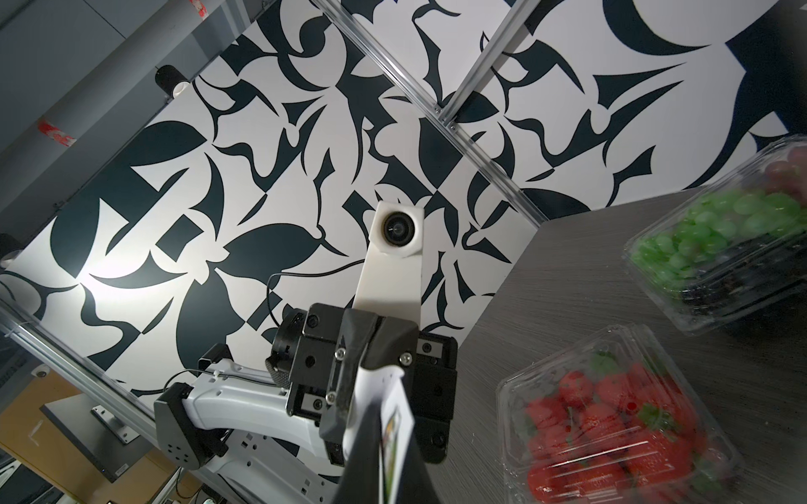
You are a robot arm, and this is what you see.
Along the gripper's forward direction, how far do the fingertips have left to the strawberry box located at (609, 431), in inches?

5 inches

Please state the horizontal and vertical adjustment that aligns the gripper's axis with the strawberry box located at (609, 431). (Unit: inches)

9 inches right, 7 inches down

